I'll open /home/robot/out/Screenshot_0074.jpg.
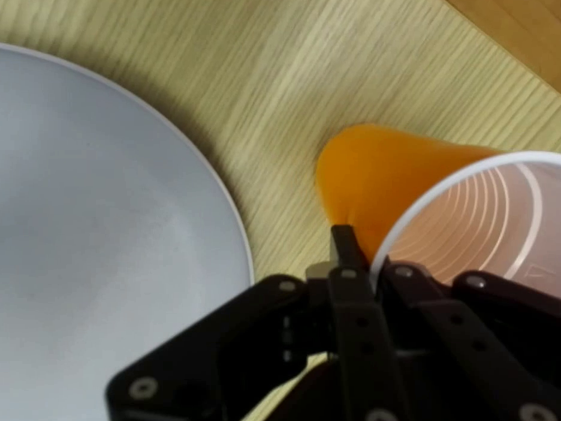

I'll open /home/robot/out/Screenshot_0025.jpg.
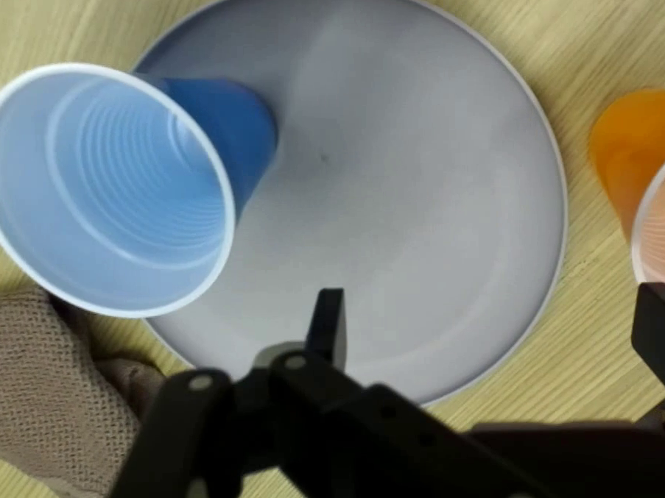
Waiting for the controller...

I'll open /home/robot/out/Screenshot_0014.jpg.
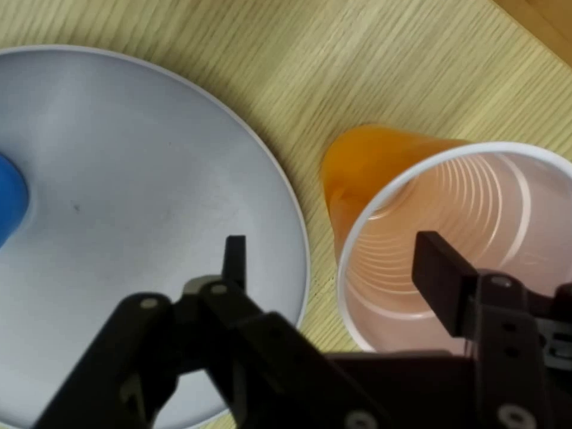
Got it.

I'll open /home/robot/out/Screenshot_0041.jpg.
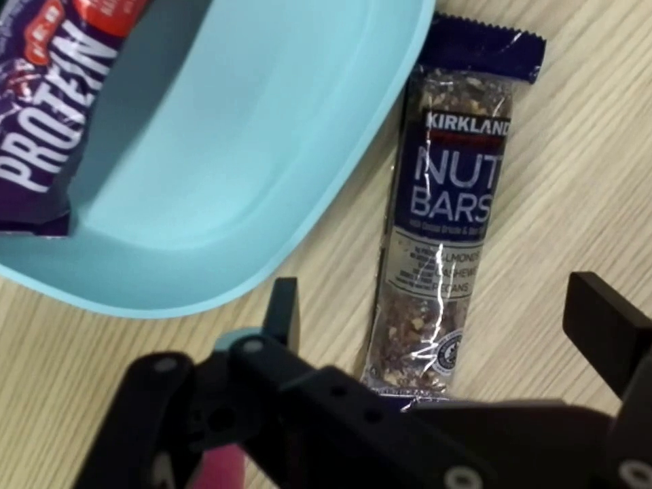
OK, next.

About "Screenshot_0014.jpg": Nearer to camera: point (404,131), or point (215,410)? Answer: Point (404,131).
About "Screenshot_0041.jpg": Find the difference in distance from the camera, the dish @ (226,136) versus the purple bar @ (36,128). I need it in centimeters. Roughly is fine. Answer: 3 cm.
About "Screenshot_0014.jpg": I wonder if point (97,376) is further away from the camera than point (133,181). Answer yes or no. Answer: No.
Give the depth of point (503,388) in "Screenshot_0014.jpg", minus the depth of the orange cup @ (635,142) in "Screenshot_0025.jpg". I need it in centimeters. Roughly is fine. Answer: -13 cm.
